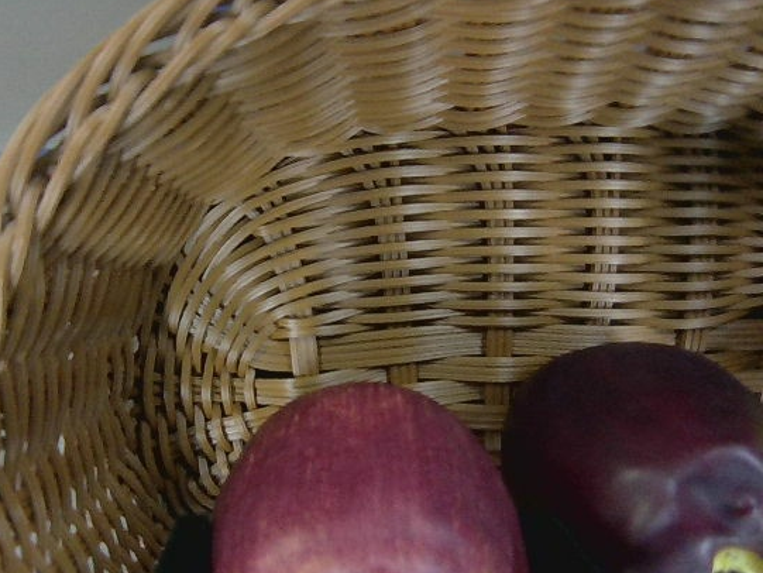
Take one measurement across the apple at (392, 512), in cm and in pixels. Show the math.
Actual size ≈ 6.1 cm
Opposite edges: (215, 512), (515, 512)
Size in the image = 515 − 215 = 300 px
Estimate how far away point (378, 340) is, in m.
0.206
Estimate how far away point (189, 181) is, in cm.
17.0
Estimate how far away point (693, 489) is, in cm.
14.2
